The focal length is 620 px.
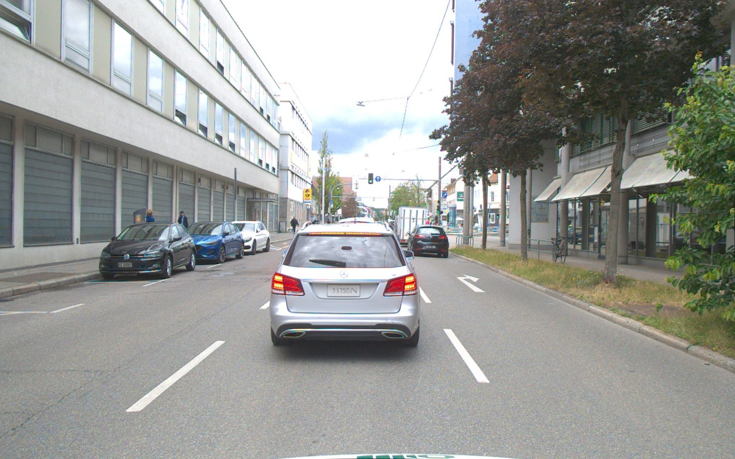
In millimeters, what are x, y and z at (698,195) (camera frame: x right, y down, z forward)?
(4182, -371, 7962)

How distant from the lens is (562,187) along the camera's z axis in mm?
31663

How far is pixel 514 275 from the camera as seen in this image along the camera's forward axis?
60.5 feet

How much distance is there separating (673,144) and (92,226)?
19177 millimetres

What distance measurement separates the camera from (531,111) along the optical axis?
20.4 meters

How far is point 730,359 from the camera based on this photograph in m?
7.29

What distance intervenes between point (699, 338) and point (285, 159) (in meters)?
59.0

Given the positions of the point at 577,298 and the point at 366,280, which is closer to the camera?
the point at 366,280

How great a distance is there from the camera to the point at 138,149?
23.5m

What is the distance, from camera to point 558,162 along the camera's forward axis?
114ft

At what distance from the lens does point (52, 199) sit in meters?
19.2

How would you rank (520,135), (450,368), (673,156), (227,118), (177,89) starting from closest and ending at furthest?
(450,368) → (673,156) → (520,135) → (177,89) → (227,118)

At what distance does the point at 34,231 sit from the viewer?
18.0m

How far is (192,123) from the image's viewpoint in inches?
1208

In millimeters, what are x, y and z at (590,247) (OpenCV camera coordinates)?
(10361, 994, 29571)

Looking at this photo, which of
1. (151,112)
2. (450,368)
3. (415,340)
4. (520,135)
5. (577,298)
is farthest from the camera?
(151,112)

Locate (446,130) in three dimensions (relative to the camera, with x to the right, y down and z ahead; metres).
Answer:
(3.93, -4.87, 33.12)

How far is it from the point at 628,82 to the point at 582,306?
465 centimetres

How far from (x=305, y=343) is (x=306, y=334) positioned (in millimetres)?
1109

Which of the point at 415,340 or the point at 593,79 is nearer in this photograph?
the point at 415,340

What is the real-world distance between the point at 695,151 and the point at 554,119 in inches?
496

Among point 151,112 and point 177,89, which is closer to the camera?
point 151,112

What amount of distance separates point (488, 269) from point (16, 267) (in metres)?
14.8
